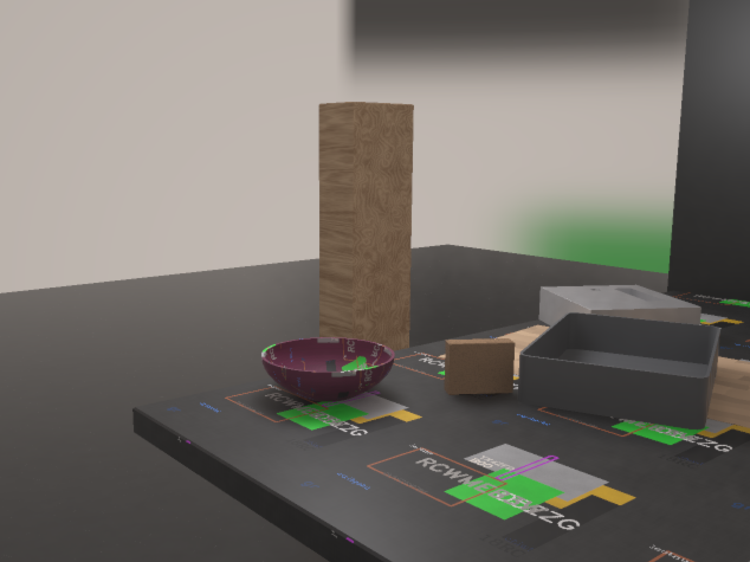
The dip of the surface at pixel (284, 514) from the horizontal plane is 90°.
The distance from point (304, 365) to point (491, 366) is 21.5 centimetres.
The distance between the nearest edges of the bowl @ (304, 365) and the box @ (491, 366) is 5.8 centimetres.
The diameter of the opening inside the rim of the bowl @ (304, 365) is 14.1 centimetres.
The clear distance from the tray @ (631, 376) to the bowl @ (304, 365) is 13.4 centimetres.
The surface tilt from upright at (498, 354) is 0°.
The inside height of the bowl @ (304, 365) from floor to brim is 4.1 centimetres.
